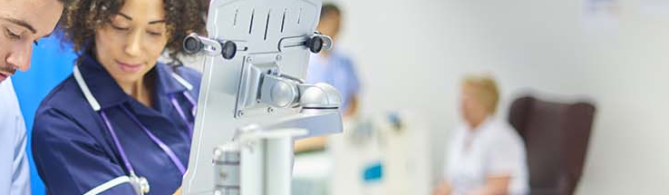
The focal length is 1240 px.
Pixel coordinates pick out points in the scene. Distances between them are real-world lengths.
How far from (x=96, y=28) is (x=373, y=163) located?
115 inches

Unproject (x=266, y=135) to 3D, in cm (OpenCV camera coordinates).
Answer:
(-8, 5, 152)

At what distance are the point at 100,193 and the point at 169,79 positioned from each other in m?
0.33

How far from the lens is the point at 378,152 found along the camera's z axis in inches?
195

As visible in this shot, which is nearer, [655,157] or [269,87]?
[269,87]

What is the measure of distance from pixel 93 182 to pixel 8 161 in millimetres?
144

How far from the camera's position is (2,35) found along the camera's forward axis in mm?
1763

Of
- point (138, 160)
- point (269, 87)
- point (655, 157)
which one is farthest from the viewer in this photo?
point (655, 157)

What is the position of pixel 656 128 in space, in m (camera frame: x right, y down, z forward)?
(1.53, 0.15, 5.88)

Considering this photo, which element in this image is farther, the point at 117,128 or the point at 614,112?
the point at 614,112

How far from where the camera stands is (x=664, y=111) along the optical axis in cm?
586

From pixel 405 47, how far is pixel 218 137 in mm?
4509

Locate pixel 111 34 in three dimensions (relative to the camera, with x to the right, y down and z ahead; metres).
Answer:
(-0.37, -0.10, 2.06)

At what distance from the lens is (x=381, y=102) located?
6210 millimetres

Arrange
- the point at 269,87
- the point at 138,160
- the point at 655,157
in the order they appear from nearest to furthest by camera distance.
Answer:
the point at 269,87 → the point at 138,160 → the point at 655,157

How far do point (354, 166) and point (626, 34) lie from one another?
1.79 meters

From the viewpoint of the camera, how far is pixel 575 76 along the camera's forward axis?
5.96 metres

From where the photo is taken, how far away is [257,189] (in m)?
1.52

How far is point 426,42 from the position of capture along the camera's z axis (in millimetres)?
6118

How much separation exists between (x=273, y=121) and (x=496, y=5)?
4474 millimetres

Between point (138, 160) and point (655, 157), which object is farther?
point (655, 157)

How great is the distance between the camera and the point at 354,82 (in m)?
5.93

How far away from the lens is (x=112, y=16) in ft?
6.69
